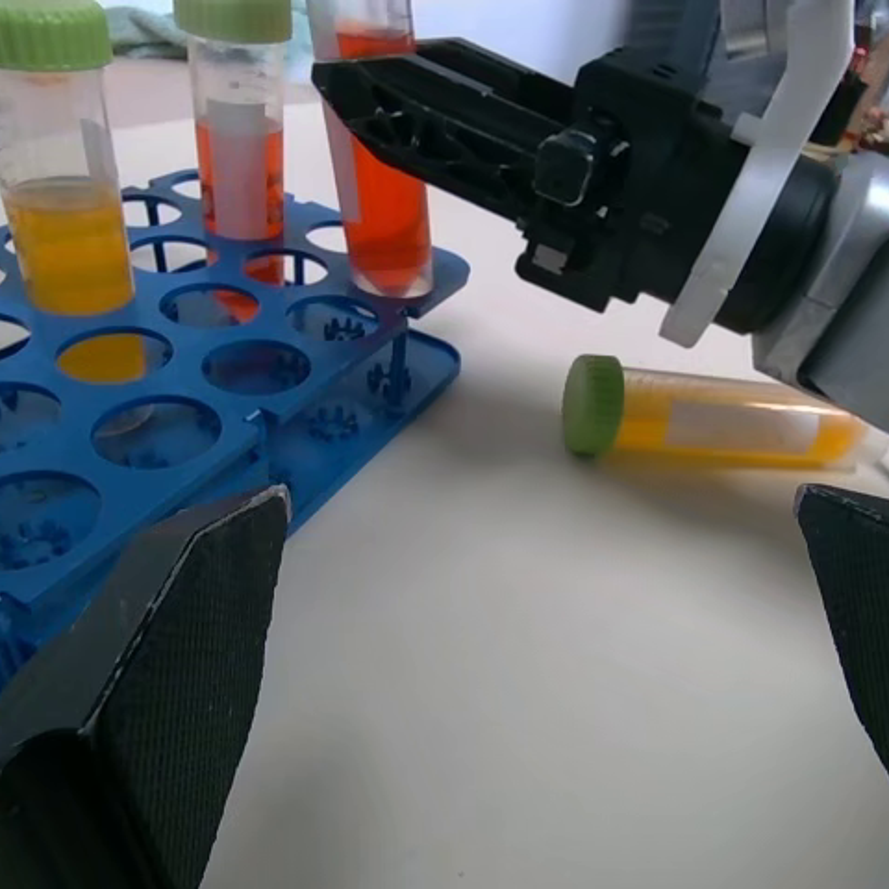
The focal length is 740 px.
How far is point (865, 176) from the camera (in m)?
0.17
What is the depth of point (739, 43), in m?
0.18
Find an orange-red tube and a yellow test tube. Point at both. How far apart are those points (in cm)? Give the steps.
Orange-red tube: pixel (237, 137), depth ~ 23.5 cm
Yellow test tube: pixel (717, 410), depth ~ 24.7 cm
Difference in the image plane ~ 18.1 cm
Depth difference = 24.7 - 23.5 = 1.2 cm
Distance = sqrt(difference in the image plane**2 + depth difference**2) = sqrt(18.1**2 + 1.2**2) = 18.1 cm
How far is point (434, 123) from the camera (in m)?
0.18
